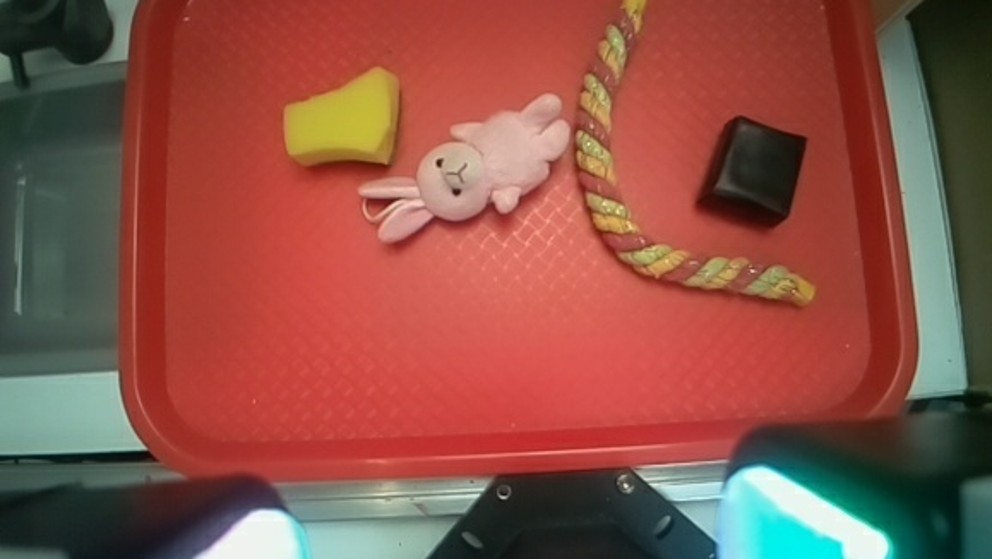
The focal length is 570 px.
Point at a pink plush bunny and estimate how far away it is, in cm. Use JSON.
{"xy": [473, 177], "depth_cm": 29.8}
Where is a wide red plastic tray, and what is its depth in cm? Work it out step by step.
Location: (191, 386)
Edge pixels: (123, 210), (893, 174)
Size in pixels = sqrt((893 - 123)**2 + (210 - 174)**2) = 771 px
Real size ~ 42.5 cm
Depth = focal length * real size / size in pixels = 570 * 42.5 / 771 = 31.4 cm
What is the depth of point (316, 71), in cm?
32.1
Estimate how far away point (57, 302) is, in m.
0.320
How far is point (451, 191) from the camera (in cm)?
30.1
